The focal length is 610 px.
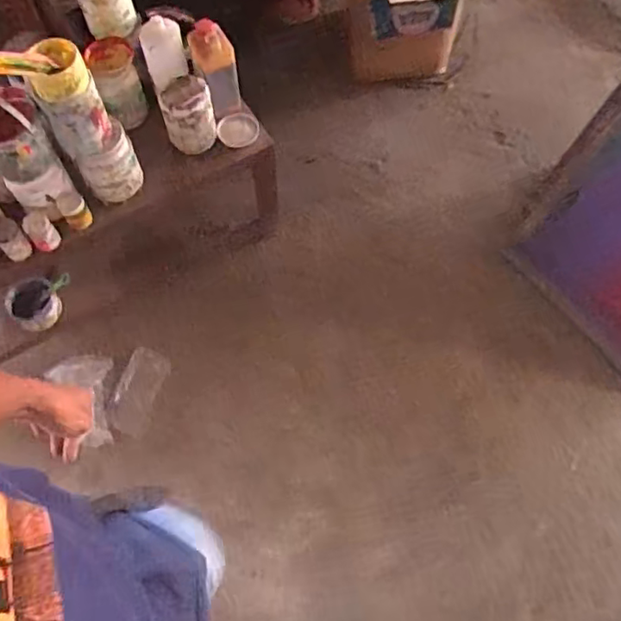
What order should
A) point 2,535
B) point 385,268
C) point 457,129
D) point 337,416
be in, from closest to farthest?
point 2,535 < point 337,416 < point 385,268 < point 457,129

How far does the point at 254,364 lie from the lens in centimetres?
147.9

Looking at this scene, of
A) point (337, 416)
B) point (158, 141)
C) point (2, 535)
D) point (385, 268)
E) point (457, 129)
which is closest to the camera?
point (2, 535)

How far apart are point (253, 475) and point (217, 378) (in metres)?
0.236

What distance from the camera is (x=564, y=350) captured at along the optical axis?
1506 mm

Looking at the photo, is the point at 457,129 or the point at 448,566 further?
the point at 457,129

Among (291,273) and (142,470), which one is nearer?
(142,470)

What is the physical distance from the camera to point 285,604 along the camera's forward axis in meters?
1.297

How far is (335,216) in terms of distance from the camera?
1.698m

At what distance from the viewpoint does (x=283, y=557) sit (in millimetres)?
1327

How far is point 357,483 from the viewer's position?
4.577 ft

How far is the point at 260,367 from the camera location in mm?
1479

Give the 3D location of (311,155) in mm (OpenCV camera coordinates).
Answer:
(2, -458, 1769)

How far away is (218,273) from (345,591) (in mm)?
741

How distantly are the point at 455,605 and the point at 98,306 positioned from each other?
0.999 metres

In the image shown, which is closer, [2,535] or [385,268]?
[2,535]

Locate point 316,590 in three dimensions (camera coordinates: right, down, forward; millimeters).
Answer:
(8, 563, 1314)

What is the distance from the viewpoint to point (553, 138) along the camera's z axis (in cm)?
184.5

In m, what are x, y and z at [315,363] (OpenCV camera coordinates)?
(0.008, 0.123, 1.488)

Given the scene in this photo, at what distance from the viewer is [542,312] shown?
1.552m

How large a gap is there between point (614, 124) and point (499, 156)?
0.478 m

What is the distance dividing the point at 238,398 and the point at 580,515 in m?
0.774

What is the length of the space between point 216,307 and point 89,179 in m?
0.482
